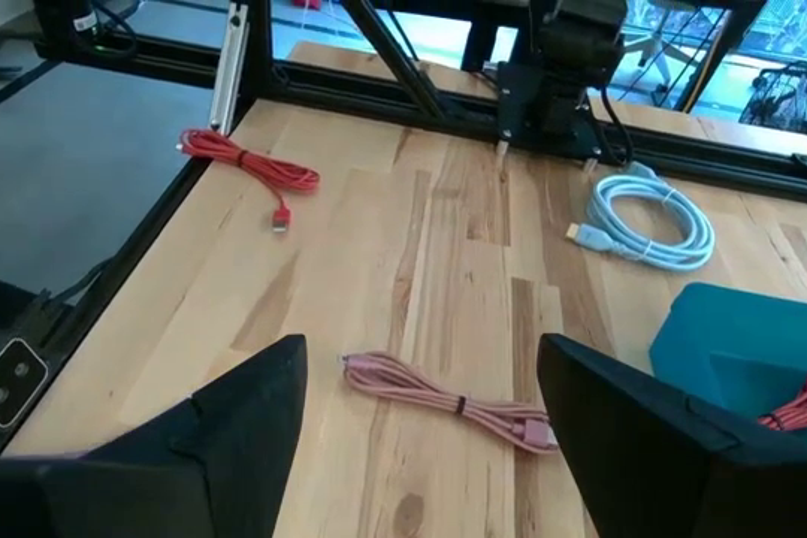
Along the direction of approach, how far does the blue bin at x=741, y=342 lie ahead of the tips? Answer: Still 24.6 cm.
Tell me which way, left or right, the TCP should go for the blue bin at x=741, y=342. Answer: Right for the blue bin at x=741, y=342.
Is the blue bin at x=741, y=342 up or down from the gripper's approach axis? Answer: Shift down.
